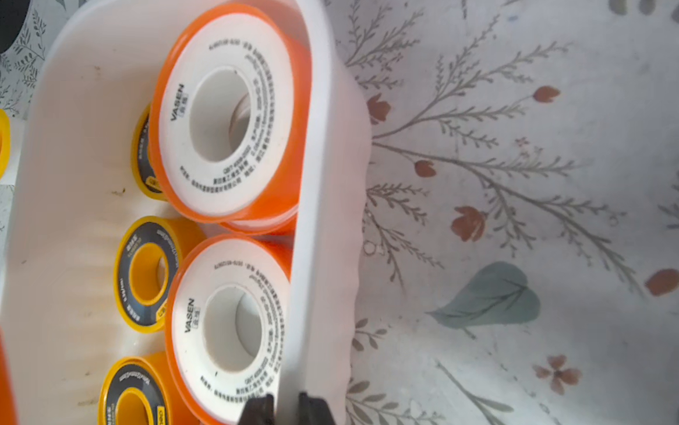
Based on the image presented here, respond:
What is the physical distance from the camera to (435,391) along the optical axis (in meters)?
0.147

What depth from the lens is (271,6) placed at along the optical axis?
13.4 centimetres

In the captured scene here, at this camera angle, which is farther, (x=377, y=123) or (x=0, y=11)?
(x=0, y=11)

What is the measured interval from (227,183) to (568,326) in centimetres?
11.6

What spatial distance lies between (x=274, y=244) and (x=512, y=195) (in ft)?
0.277

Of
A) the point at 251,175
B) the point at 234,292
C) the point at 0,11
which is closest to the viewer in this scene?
the point at 251,175

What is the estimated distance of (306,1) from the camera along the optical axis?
0.107 metres

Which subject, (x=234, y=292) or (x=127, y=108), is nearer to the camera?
(x=234, y=292)

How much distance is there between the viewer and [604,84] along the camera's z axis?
136mm

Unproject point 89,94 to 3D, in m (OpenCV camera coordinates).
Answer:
(-0.125, -0.055, 0.178)

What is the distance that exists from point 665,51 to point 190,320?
17.9 centimetres

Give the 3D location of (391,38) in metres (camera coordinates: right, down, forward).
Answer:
(0.020, -0.068, 0.167)

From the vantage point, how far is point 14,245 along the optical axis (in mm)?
161

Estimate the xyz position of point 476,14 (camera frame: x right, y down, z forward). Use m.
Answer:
(0.050, -0.069, 0.154)

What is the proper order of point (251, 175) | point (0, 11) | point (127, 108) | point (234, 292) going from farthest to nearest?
point (0, 11) → point (127, 108) → point (234, 292) → point (251, 175)

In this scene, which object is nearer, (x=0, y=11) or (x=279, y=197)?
(x=279, y=197)

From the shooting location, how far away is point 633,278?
12.9 centimetres

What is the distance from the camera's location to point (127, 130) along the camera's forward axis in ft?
0.649

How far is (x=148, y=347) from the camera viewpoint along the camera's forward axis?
0.202 metres

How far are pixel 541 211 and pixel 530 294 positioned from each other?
2.6cm

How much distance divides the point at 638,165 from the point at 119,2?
0.643ft

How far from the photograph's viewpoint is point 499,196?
145mm

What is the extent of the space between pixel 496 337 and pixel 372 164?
0.240 feet
